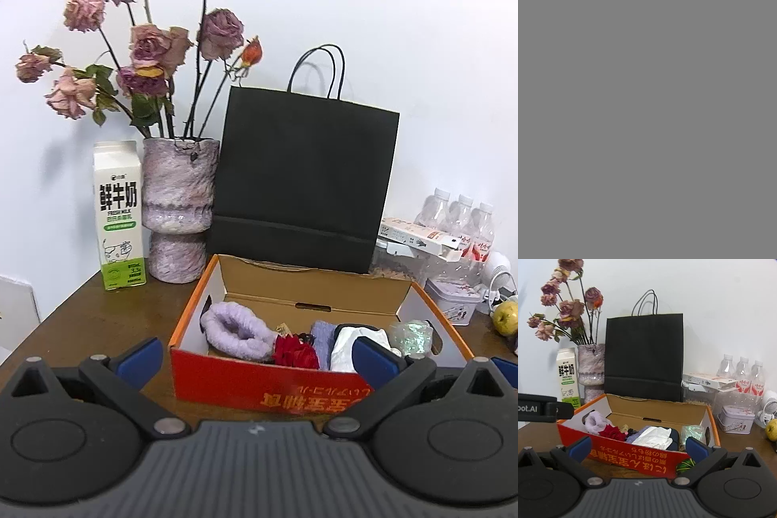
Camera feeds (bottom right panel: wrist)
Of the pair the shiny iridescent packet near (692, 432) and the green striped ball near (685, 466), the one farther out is the shiny iridescent packet.
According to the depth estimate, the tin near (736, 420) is 36.5 cm from the camera.
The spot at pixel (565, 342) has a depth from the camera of 62.7 cm.
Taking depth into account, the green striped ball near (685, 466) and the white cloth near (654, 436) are 9.6 cm apart.
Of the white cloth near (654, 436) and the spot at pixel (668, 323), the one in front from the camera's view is the white cloth near (654, 436).
